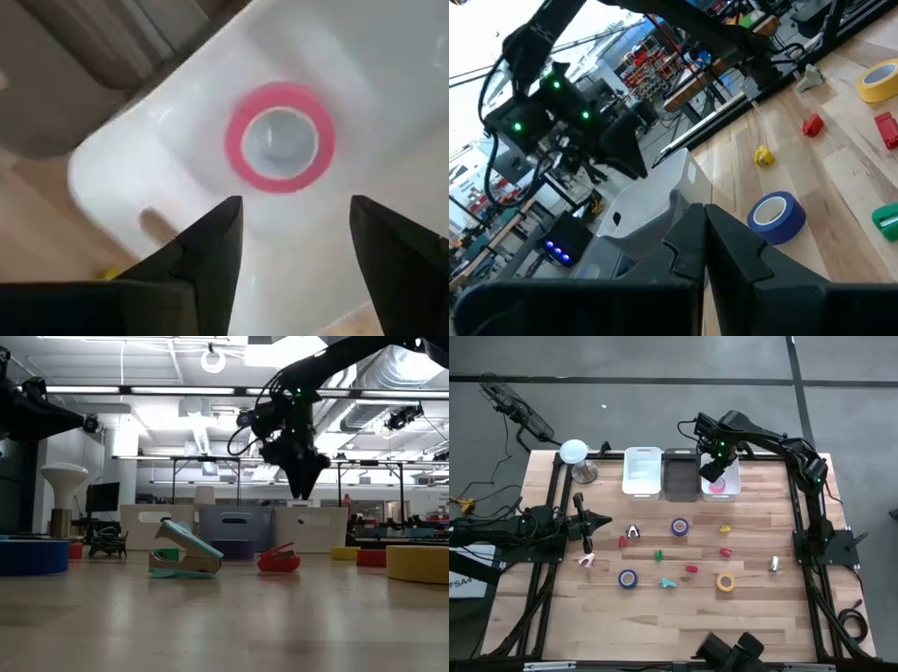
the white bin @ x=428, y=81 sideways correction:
Right 0.082 metres.
